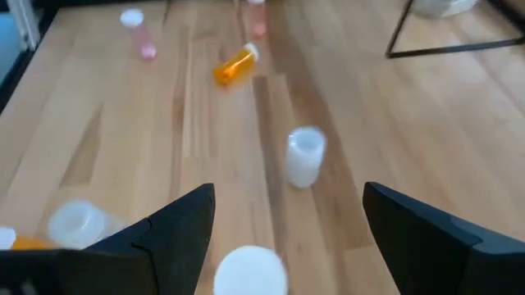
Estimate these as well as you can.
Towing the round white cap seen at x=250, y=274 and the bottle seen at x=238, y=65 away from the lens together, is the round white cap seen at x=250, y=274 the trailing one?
yes
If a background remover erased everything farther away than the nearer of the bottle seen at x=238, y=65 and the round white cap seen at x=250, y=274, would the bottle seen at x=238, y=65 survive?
no
